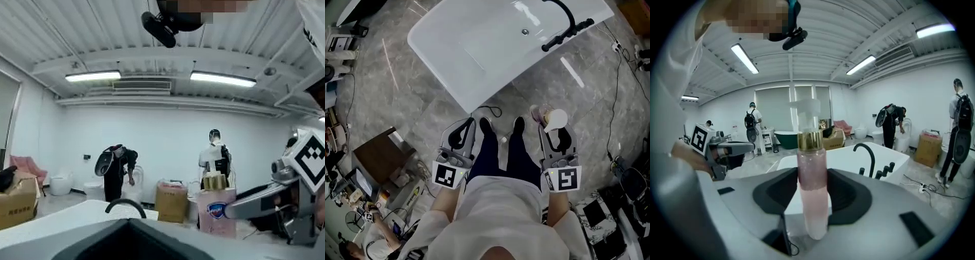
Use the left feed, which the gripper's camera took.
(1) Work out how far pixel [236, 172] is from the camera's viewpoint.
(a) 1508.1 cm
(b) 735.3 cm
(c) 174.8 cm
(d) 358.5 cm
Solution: d
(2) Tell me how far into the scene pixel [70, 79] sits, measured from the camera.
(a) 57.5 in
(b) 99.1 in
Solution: b
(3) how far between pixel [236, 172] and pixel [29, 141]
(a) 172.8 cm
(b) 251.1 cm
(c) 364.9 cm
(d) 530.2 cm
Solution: d
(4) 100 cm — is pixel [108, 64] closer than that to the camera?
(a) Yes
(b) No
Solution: b
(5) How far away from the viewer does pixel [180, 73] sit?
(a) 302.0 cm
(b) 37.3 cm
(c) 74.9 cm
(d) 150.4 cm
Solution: a
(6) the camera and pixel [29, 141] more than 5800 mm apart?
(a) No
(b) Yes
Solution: a
